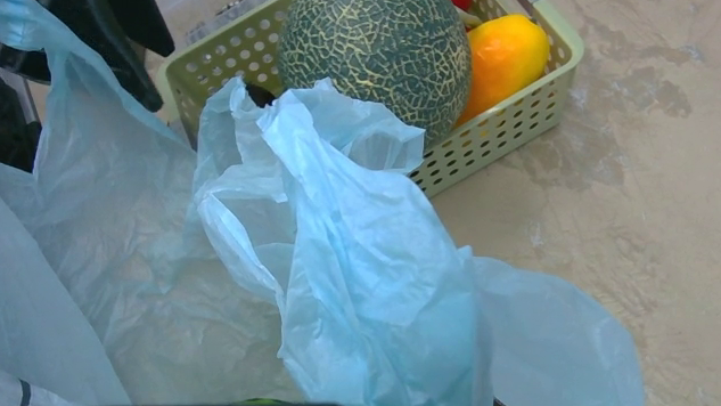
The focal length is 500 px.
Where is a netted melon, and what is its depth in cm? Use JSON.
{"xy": [374, 34], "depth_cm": 25.1}
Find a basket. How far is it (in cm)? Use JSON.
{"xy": [236, 51], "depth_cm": 43.5}
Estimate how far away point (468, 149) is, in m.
0.370
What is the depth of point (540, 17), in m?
0.360
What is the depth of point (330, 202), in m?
0.097
